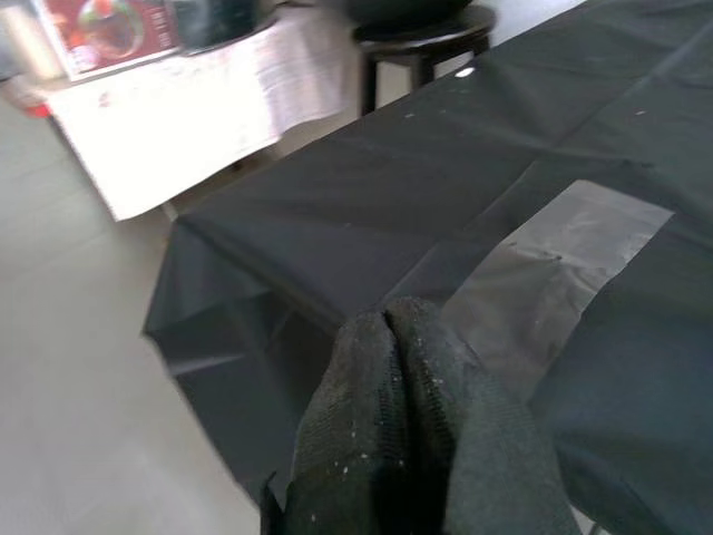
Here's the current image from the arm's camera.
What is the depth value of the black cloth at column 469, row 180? 32.1 cm or so.
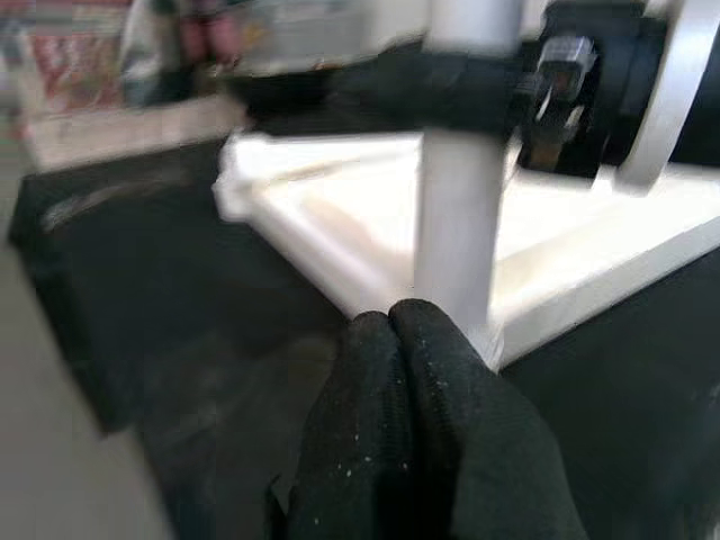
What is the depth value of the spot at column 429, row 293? 18.6 cm or so.
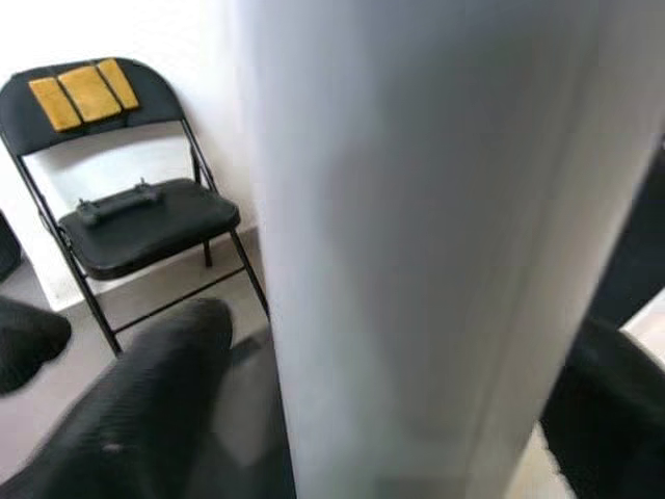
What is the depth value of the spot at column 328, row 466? 7.4 cm or so.
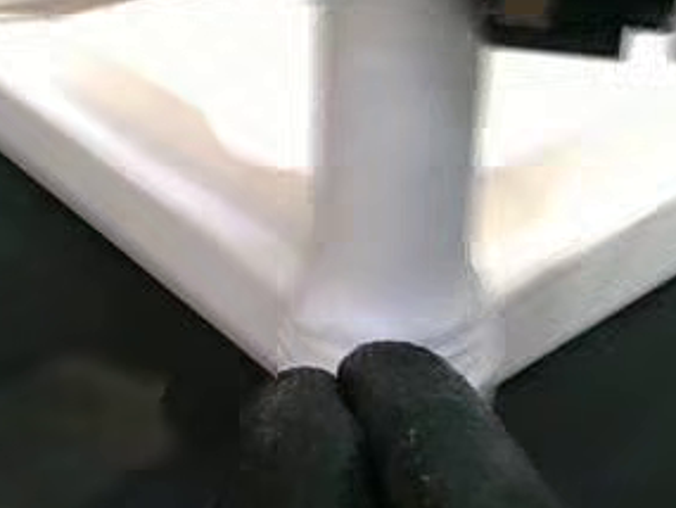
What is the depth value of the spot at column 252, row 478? 7.4 cm or so.
